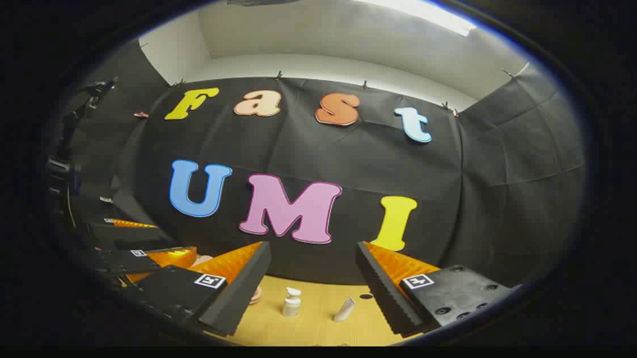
Find the real distance, not the image one, between the spot at pixel (212,131) and the spot at pixel (316,208). Roughly is fine.

around 25 inches

What's the camera's distance to the spot at pixel (405,226)? Roughly is fine.

around 25 inches

Find the distance between the spot at pixel (405,226) and the spot at pixel (421,226). Roughly is fine.

around 4 inches

Need depth of the spot at pixel (421,226) from the camera. Roughly is fine.

around 25 inches

How far off is the spot at pixel (197,84) from the spot at pixel (323,240)? Roughly is fine.

around 45 inches

What's the camera depth reading for the spot at pixel (212,131)? Roughly is fine.

around 26 inches

What depth does the camera see the spot at pixel (316,208) at? Roughly is fine.

around 24 inches

